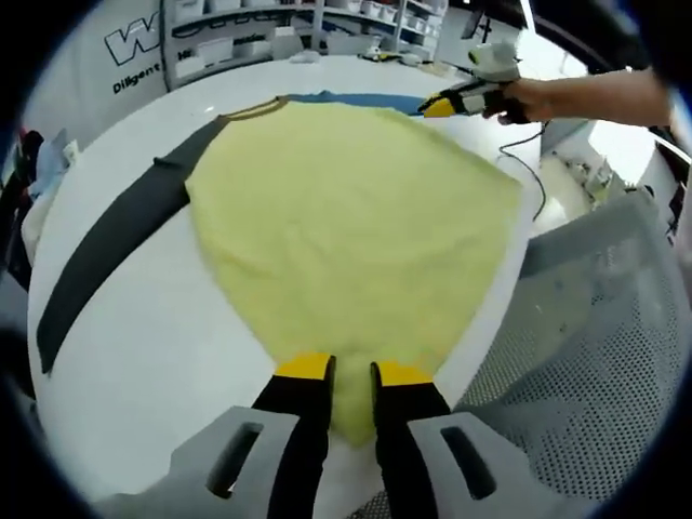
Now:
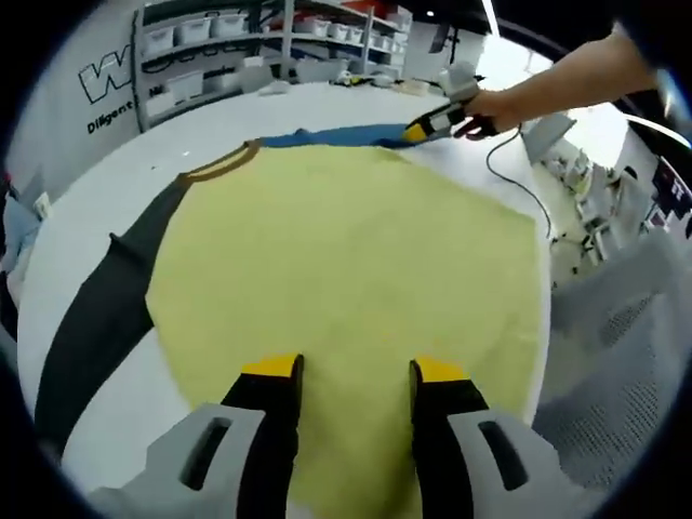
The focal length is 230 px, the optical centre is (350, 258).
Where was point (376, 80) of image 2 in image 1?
[404, 58]
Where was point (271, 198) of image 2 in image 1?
[296, 135]
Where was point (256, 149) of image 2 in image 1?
[286, 102]
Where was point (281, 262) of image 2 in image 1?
[299, 173]
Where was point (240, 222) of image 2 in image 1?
[269, 148]
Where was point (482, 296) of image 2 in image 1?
[459, 220]
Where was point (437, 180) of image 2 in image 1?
[439, 139]
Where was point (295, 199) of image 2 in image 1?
[315, 137]
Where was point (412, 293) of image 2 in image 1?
[397, 203]
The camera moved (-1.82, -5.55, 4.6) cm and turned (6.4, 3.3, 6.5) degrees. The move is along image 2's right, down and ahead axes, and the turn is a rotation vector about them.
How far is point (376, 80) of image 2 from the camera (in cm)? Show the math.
Match in image 1: (404, 58)
Lens distortion: too large to triangulate
Estimated depth: about 102.4 cm
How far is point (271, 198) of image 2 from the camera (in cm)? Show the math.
Match in image 1: (296, 135)
Lens distortion: too large to triangulate
Estimated depth: about 21.8 cm
